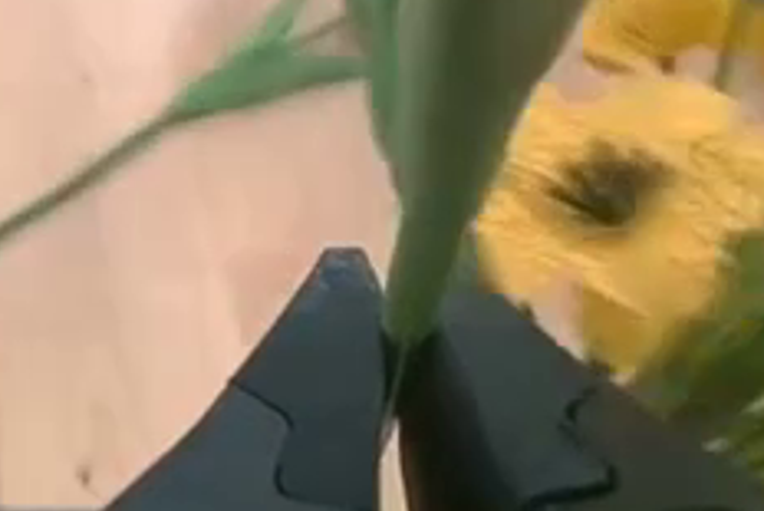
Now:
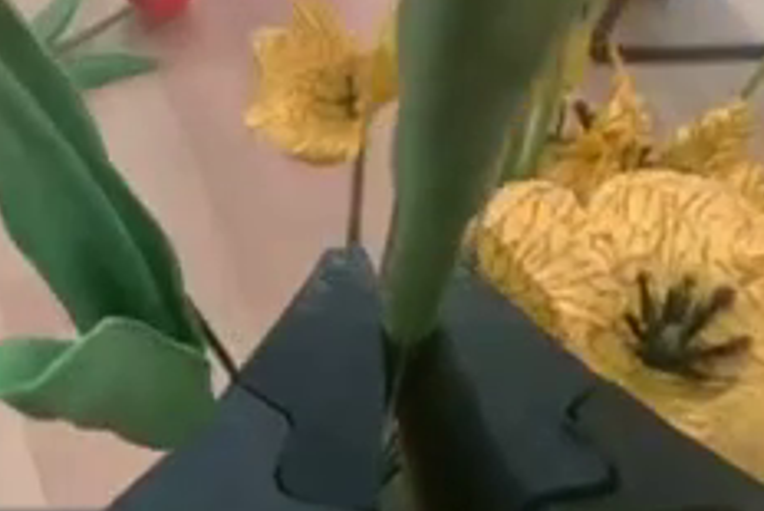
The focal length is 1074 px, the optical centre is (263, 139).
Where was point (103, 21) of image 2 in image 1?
[323, 27]
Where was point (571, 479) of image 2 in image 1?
on the gripper
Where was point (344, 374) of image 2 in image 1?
on the gripper
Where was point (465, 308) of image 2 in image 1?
on the gripper
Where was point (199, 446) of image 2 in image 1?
on the gripper
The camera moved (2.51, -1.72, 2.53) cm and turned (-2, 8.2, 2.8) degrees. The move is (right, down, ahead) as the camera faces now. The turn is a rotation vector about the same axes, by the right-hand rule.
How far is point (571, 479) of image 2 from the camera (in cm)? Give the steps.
Same point in image 1: it moves with the camera, so can't triangulate
Depth ≈ 6.4 cm
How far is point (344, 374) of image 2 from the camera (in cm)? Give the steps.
Same point in image 1: it moves with the camera, so can't triangulate
Depth ≈ 7.9 cm
